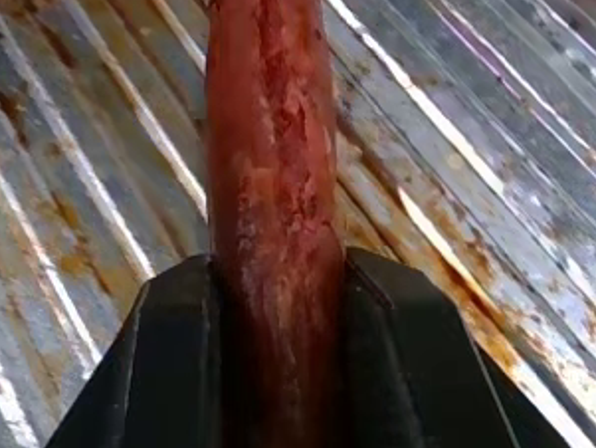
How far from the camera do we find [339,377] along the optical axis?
0.274 ft

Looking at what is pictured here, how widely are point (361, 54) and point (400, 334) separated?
0.236 feet

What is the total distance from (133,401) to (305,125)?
39 millimetres

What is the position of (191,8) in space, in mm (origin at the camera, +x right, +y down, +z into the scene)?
(-19, -38, 135)

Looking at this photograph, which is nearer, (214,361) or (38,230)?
(214,361)

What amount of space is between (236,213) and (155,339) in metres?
0.020

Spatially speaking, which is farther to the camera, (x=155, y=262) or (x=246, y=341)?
(x=155, y=262)

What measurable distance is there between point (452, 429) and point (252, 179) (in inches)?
1.45

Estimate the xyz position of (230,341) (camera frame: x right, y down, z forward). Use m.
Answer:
(-0.007, 0.013, 0.085)

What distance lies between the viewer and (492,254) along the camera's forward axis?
11.9 cm

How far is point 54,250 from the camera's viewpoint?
117 millimetres

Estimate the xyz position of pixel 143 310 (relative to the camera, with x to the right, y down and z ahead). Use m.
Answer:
(-0.016, 0.009, 0.081)

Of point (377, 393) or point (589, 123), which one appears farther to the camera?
point (589, 123)

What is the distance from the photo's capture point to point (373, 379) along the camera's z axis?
75 millimetres

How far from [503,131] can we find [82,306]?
7.2 centimetres

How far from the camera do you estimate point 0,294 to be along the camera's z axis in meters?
0.114

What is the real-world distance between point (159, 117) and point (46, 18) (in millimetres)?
30

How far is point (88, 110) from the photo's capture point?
127 mm

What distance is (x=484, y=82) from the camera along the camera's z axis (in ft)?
0.429

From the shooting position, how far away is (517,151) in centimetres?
12.6

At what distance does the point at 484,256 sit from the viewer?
11.9 cm
